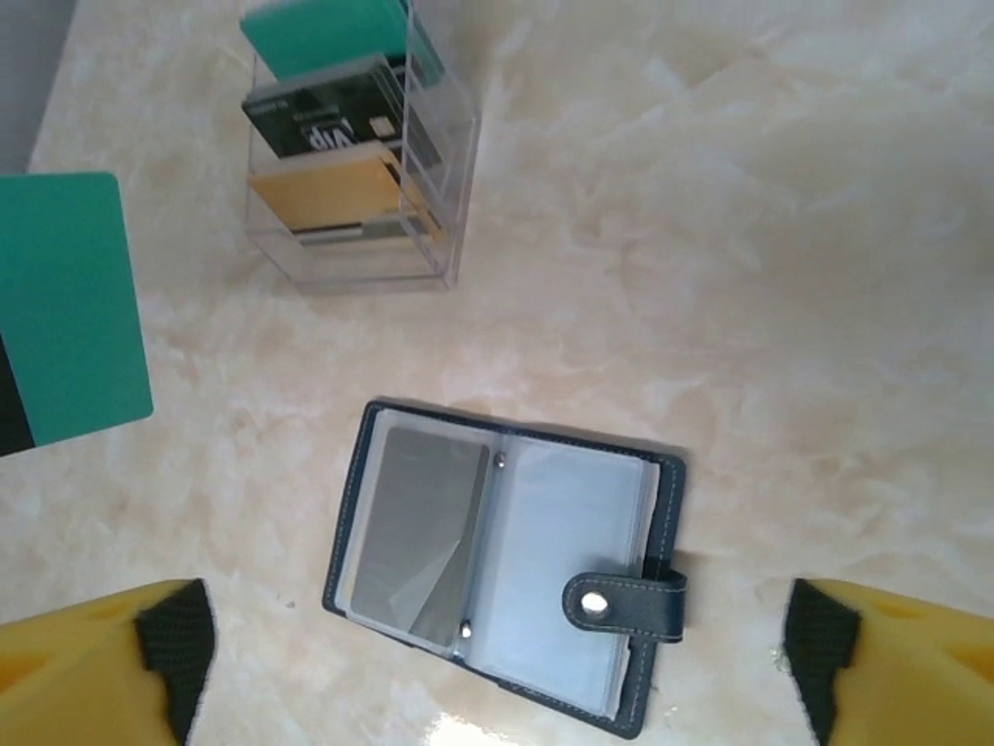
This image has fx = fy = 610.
- If a person described the teal card at pixel (61, 305) as being to the left of the grey credit card at pixel (412, 527) here, did they make an error?
- No
- Scanning the photo from its right edge to its left, does the centre come before or after the teal card at pixel (61, 305)?
- Before
- If the image is covered over from the bottom upward, is the grey credit card at pixel (412, 527) hidden before the teal card at pixel (61, 305)?
- Yes
- Scanning the photo from top to bottom, which of the teal card at pixel (61, 305) or the grey credit card at pixel (412, 527) would you reach last?
- The grey credit card
